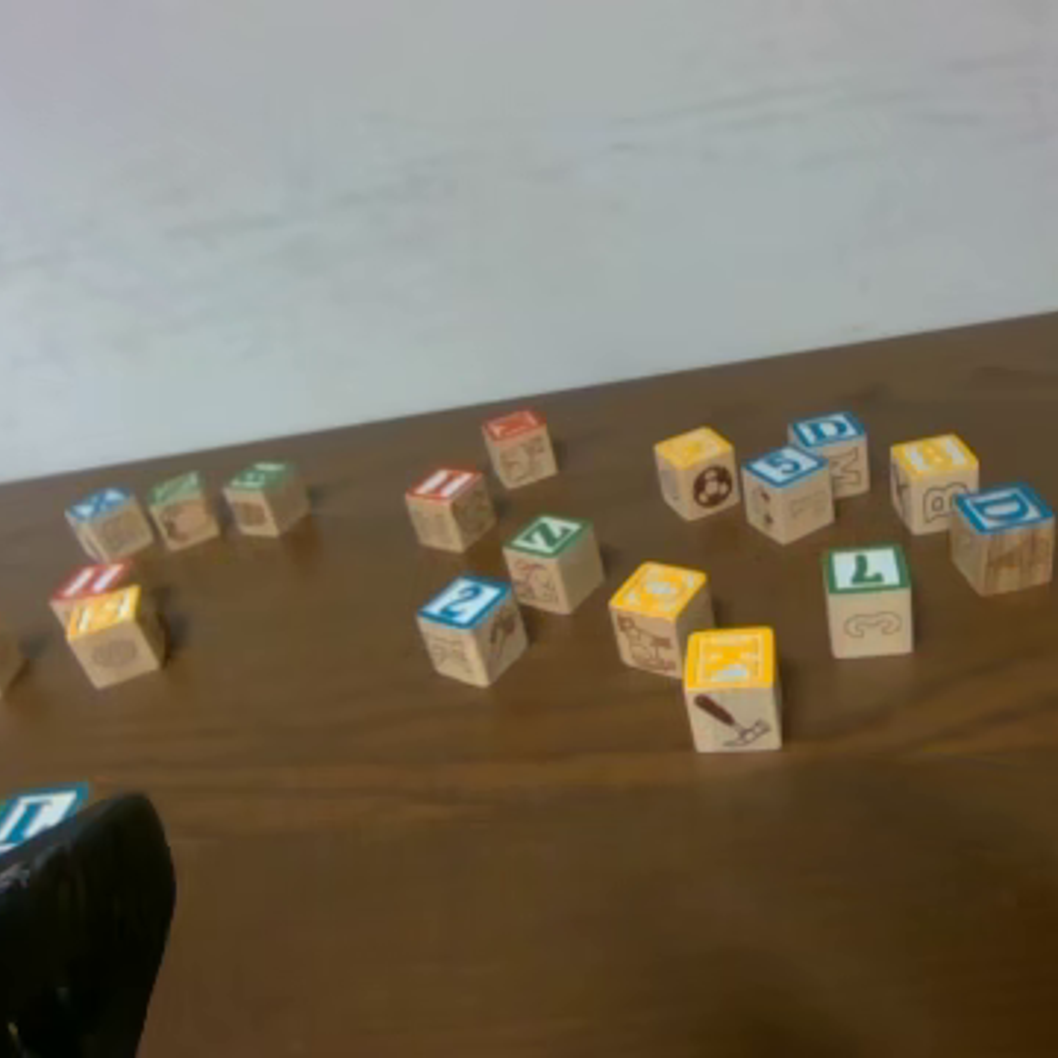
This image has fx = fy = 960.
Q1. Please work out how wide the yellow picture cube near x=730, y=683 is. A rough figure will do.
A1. Approximately 3 centimeters.

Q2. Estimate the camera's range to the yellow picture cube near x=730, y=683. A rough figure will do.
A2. Approximately 32 centimeters.

